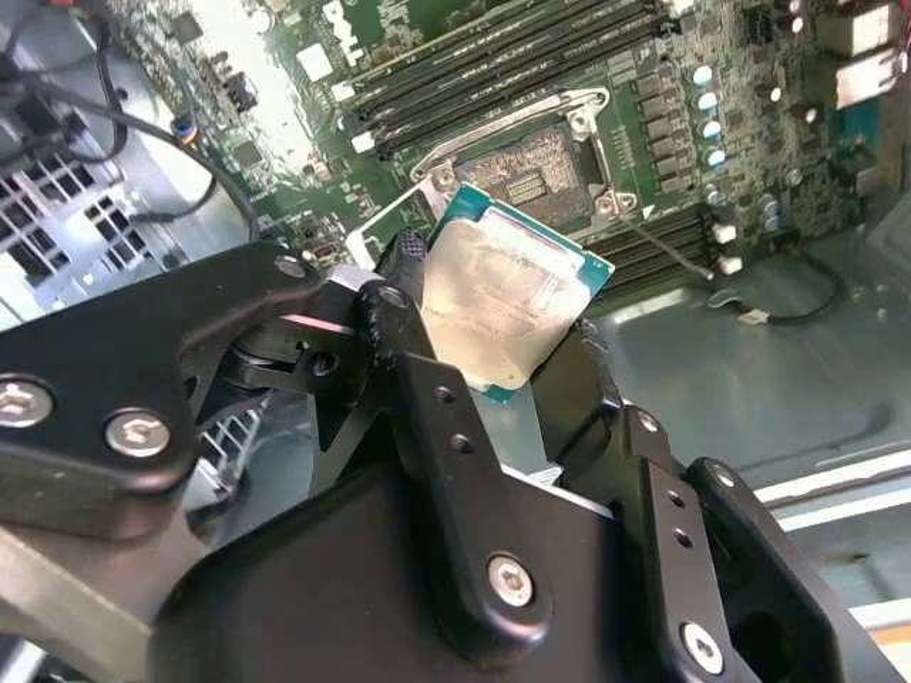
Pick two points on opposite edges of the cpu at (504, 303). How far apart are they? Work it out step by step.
Real size ≈ 4.2 cm
Opposite edges: (426, 258), (564, 338)
Size in pixels = √((564 - 426)² + (338 - 258)²) = 160 px
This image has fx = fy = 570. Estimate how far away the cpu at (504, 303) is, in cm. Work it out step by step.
Depth = focal length · real size / size in pixels = 570 · 4.2 / 160 = 15.0 cm
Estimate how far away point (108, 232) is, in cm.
29.1
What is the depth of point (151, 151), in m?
0.294
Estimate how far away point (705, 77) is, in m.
0.253
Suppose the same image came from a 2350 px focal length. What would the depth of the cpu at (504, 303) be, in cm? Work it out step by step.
Depth = focal length · real size / size in pixels = 2350 · 4.2 / 160 = 61.7 cm
